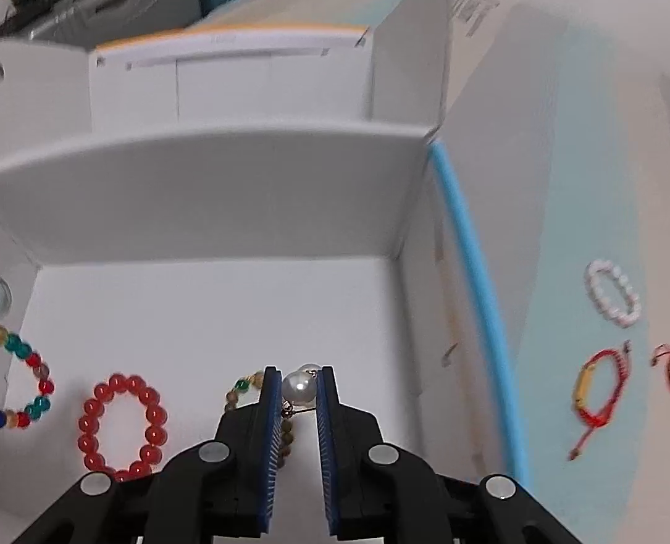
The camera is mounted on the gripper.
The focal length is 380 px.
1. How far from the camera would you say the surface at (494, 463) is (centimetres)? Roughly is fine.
13 centimeters
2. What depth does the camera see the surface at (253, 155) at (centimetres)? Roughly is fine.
21 centimeters
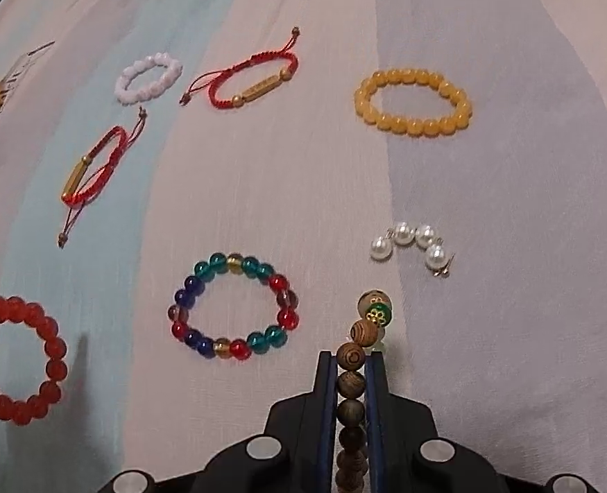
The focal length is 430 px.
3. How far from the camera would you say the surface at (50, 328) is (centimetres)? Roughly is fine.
19 centimeters
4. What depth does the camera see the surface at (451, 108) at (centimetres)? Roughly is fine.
24 centimeters
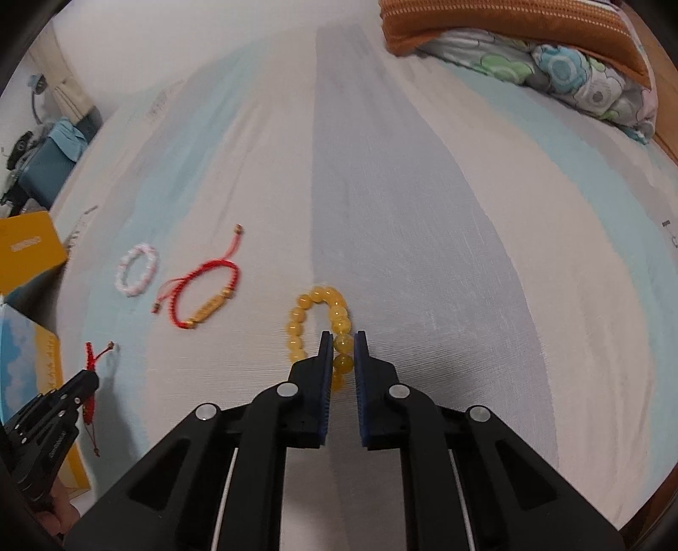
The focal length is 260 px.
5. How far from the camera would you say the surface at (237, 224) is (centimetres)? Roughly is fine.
22 centimeters
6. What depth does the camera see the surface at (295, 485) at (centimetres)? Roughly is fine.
12 centimeters
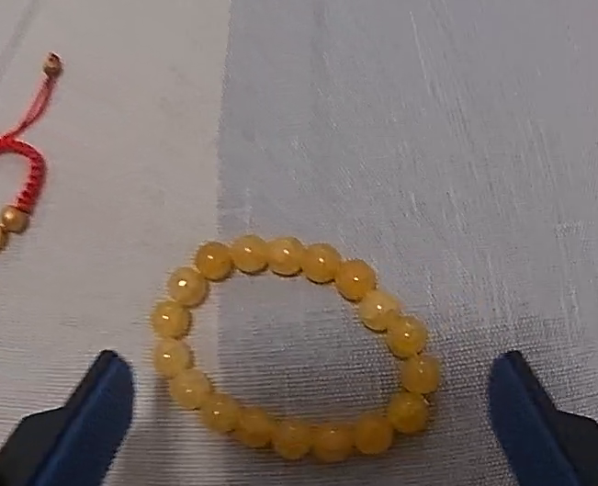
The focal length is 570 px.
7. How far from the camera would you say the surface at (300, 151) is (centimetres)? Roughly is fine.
16 centimeters
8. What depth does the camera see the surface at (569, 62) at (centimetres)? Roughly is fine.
17 centimeters
